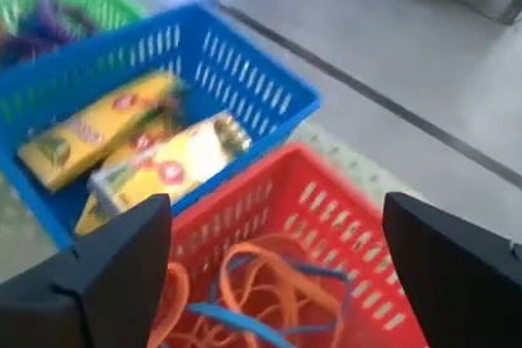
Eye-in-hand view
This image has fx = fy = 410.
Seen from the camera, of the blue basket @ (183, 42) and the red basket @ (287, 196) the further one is the blue basket.
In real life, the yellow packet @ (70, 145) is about 9.4 cm long.
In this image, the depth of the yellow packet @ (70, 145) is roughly 21.8 cm.
